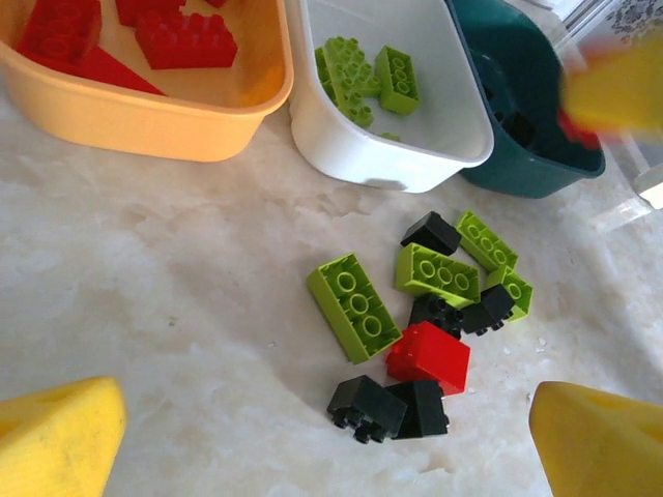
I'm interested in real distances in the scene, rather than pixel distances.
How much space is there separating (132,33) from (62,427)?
0.302 meters

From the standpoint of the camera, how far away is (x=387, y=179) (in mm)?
314

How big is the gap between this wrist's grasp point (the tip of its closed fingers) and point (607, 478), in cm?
5.4

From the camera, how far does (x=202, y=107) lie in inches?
8.29

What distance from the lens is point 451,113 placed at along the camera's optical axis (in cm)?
36.6

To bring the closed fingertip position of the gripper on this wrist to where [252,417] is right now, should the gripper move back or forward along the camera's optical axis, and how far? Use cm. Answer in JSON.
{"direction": "forward", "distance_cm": 12.6}

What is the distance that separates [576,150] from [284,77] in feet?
1.122

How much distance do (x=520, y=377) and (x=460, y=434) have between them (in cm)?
8.2

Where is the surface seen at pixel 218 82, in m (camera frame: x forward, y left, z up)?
(0.306, 0.080, 0.128)

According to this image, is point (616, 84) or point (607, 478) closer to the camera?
point (607, 478)

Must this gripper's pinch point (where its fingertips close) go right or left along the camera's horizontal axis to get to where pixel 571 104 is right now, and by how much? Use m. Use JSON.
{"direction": "right", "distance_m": 0.090}

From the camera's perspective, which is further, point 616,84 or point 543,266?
point 543,266

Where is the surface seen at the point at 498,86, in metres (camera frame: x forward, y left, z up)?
(0.504, -0.217, 0.206)

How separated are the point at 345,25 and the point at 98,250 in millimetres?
332

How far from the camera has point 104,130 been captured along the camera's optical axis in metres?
0.223

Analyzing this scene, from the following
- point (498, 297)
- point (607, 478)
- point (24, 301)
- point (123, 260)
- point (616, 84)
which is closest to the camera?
point (607, 478)

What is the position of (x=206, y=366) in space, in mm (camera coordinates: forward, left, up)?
(221, 64, -62)

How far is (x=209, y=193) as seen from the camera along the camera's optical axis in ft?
0.877

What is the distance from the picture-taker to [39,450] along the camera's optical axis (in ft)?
0.222

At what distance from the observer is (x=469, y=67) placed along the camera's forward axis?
1.175 feet

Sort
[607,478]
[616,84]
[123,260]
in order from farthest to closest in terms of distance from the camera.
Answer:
[123,260] > [616,84] > [607,478]

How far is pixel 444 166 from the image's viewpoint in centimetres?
29.8

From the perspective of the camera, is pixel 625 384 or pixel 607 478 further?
pixel 625 384

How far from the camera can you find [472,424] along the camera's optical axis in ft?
0.920

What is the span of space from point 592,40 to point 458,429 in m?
0.840

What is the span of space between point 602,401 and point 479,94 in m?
0.321

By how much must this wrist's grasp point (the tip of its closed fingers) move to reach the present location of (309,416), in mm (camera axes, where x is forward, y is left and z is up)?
(140, 10, -61)
